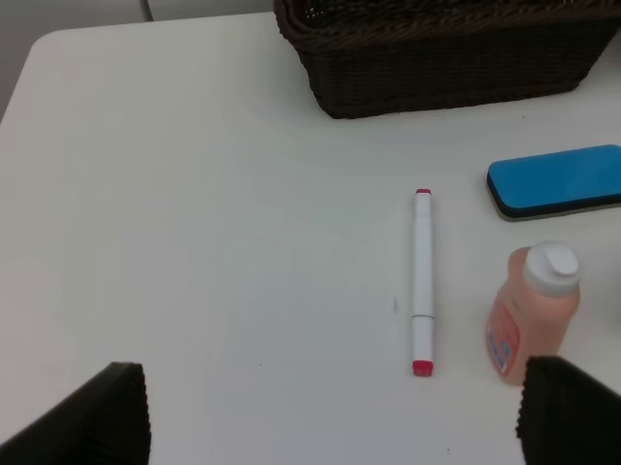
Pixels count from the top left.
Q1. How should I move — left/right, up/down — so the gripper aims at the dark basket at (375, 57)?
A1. The move is 46 mm to the right and 23 mm up.

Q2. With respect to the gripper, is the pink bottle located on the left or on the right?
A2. Looks like right.

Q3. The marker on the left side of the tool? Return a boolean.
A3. False

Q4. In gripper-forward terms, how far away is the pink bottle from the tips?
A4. Still 163 mm.

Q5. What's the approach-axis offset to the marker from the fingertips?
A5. 234 mm in the pointing direction.

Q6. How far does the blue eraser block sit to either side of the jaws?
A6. I'd say 194 mm to the right.

